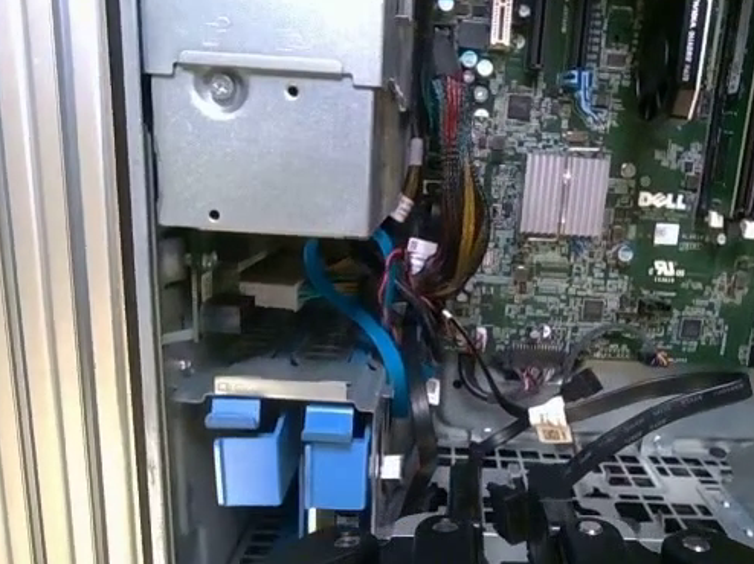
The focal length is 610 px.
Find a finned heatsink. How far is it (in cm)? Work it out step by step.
Position in the image: (563, 194)
Edges: (522, 191), (607, 199)
Span in the image = √((607 - 522)² + (199 - 191)²) = 85 px
True span ≈ 4.4 cm
Depth = focal length · true span / span in the image = 610 · 4.4 / 85 = 31.6 cm
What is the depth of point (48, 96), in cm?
16.0
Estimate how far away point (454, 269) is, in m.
0.261
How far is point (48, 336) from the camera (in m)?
0.175
